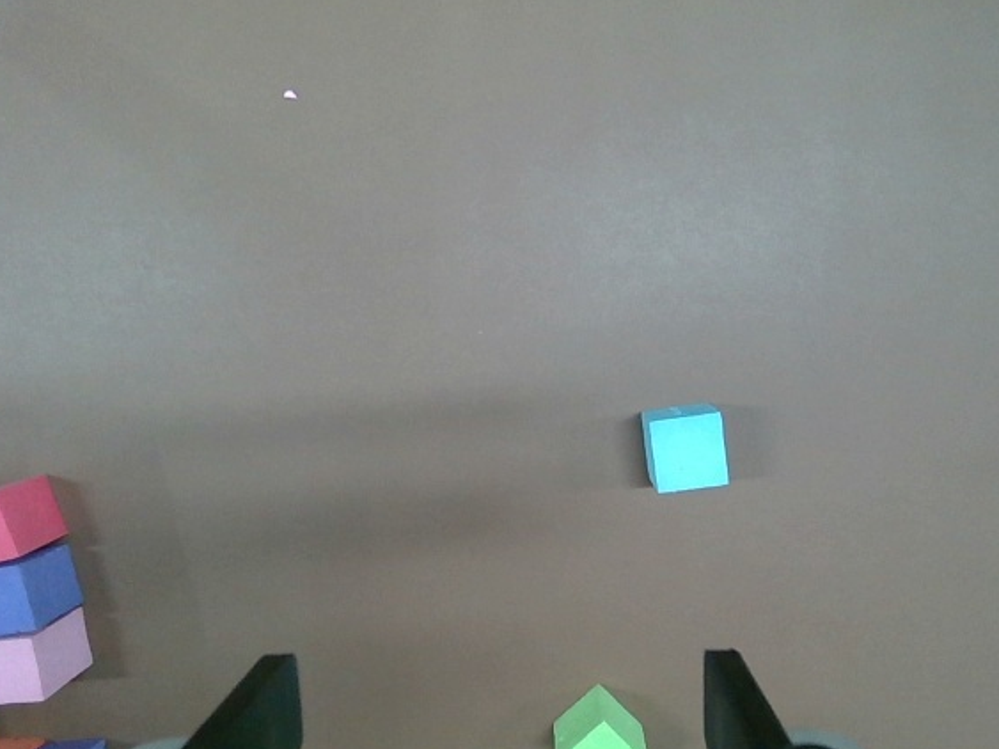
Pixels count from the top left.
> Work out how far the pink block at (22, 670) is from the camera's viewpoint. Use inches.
approx. 23.5 in
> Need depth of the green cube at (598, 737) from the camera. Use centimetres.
approx. 59.6 cm
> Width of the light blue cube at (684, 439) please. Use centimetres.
approx. 6.3 cm
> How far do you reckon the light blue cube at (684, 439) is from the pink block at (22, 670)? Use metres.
approx. 0.607 m
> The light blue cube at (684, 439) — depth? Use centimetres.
approx. 55.3 cm
